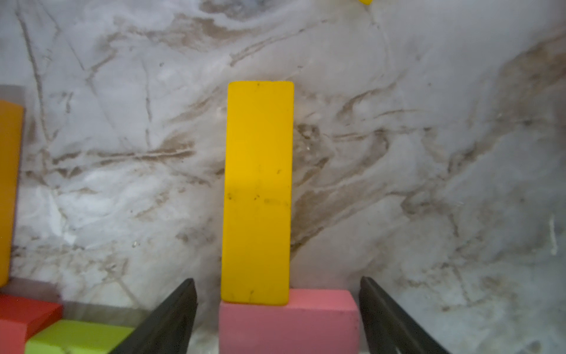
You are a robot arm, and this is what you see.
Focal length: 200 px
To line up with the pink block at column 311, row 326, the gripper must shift right.
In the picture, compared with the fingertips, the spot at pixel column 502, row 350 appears lower.
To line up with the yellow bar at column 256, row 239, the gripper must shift left.
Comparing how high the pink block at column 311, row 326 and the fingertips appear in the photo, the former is lower.
